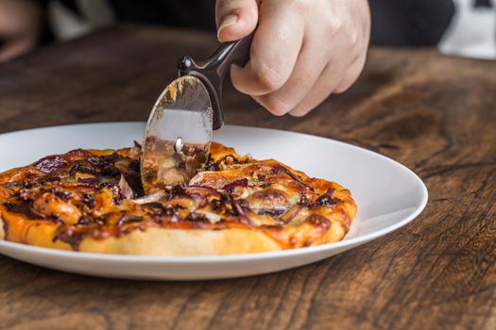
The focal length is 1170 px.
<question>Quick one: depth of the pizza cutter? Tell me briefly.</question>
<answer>66.7 cm or so.</answer>
